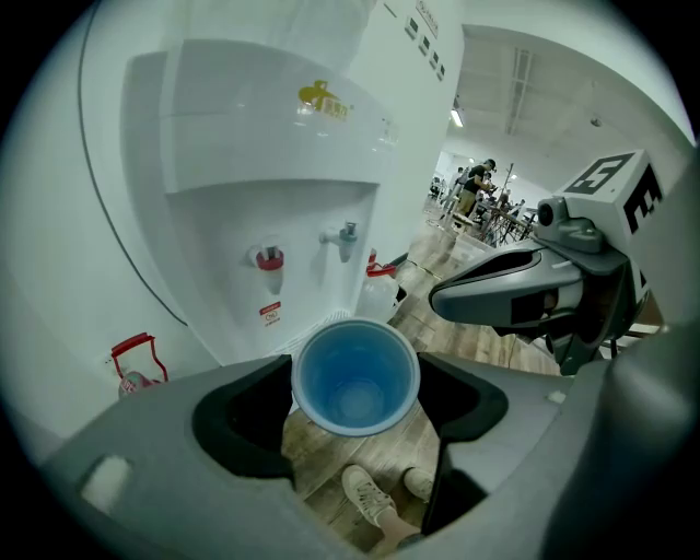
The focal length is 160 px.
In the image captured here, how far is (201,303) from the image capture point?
4.37 inches

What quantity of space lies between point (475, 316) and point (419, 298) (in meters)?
1.193

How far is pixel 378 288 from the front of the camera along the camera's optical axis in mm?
549

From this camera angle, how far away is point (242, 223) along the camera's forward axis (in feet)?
0.391

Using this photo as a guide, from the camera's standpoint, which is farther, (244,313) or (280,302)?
(280,302)

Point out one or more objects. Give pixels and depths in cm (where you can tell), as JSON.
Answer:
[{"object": "cup", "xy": [356, 377], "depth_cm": 11.2}, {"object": "white water dispenser", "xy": [275, 165]}]

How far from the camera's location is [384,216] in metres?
0.812

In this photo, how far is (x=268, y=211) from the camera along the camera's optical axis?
0.136m

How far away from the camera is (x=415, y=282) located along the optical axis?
4.454 feet

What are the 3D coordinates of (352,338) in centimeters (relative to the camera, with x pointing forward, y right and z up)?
(10.9, -0.1, -4.5)

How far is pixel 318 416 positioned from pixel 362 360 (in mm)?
52

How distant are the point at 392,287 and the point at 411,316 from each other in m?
0.587

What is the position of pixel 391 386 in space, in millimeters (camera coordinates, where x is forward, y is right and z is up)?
(102, 26, -80)

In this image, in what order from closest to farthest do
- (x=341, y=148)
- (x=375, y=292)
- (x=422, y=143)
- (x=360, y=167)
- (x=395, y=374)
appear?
(x=395, y=374), (x=341, y=148), (x=360, y=167), (x=375, y=292), (x=422, y=143)

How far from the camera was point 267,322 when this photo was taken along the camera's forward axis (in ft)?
0.707

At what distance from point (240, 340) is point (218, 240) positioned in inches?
5.30

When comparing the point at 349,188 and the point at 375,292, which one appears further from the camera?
the point at 375,292

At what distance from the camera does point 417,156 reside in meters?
0.755
